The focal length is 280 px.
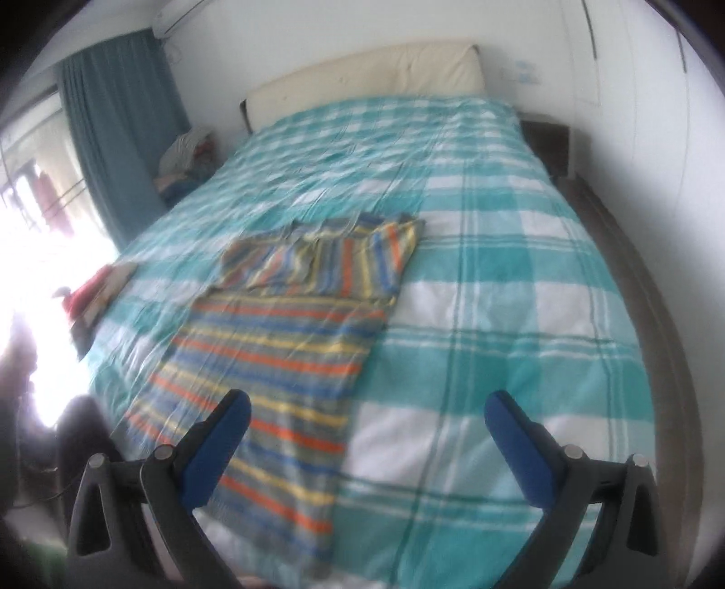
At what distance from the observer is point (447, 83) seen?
1101mm

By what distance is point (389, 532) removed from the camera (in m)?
0.173

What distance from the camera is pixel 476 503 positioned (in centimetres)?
17.2

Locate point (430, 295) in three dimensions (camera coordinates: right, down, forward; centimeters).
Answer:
(7.9, -2.1, 33.3)

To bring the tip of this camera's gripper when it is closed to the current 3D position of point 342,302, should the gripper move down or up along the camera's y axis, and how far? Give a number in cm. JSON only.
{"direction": "up", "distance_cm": 5.0}

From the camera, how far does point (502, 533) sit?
14.7 cm

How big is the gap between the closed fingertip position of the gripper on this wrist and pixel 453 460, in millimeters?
134

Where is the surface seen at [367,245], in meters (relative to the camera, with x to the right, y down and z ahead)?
(0.003, -0.105, 0.429)

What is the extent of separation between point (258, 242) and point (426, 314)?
0.409 m

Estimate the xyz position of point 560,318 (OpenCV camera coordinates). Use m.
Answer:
(0.215, 0.006, 0.254)

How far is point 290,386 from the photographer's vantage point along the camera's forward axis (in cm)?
28.9

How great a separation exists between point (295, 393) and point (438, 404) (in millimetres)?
146

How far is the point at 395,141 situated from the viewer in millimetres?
936

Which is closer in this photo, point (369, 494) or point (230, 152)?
point (369, 494)

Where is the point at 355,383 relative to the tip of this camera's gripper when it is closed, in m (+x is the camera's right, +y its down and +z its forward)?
(-0.011, 0.035, 0.147)

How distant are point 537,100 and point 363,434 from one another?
195.3cm

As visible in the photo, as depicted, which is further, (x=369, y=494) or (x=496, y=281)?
(x=496, y=281)

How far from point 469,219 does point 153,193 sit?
2.298 m

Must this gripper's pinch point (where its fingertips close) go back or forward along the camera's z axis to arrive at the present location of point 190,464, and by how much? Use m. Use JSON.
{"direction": "back", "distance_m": 0.070}

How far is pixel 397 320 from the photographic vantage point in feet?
1.049

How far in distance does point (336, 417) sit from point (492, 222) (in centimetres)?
35.4

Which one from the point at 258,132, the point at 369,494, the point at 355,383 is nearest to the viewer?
the point at 369,494

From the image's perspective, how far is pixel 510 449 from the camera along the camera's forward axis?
0.076 metres

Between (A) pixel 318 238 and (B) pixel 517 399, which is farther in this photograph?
(A) pixel 318 238

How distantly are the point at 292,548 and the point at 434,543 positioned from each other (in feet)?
0.403

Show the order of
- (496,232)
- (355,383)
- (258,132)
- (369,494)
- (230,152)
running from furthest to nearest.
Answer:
(230,152), (258,132), (496,232), (355,383), (369,494)

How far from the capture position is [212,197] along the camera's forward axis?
3.550ft
